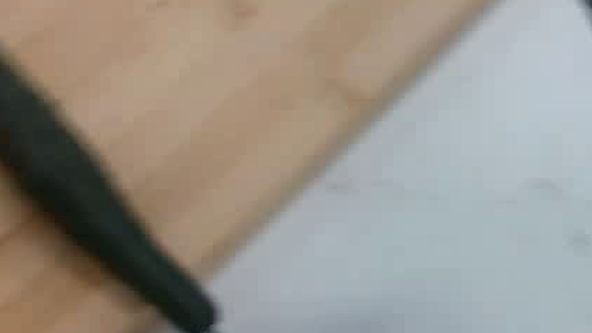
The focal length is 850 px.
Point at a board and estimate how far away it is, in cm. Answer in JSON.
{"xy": [247, 50], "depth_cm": 40.1}
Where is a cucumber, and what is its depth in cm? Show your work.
Pixel: (65, 184)
Endpoints: (47, 219), (102, 172)
Size in the image = sqrt((102 - 47)^2 + (219 - 172)^2) = 72 px
Physical size: about 3.2 cm
Distance from the camera = focal length * physical size / size in the image = 850 * 3.2 / 72 = 37.8 cm
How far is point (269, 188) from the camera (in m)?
0.389
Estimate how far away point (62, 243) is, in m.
0.371
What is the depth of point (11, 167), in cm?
36.6
